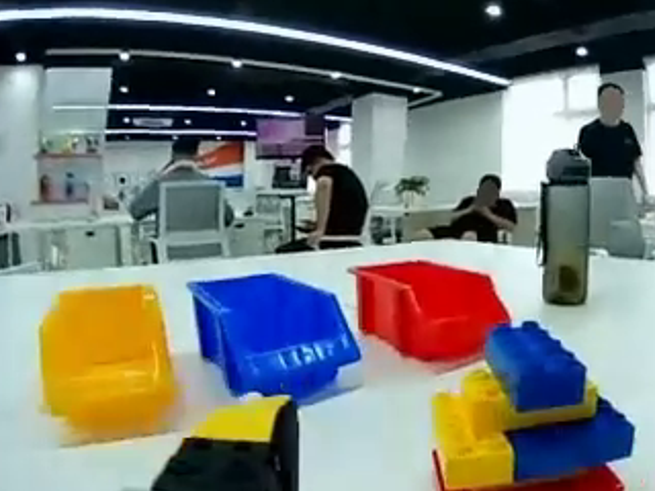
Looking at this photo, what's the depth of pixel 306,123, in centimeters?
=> 332.3
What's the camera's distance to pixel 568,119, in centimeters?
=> 458.6
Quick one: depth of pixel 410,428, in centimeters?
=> 30.3
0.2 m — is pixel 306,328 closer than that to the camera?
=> No
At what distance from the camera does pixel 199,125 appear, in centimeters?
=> 621.7
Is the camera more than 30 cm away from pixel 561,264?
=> Yes
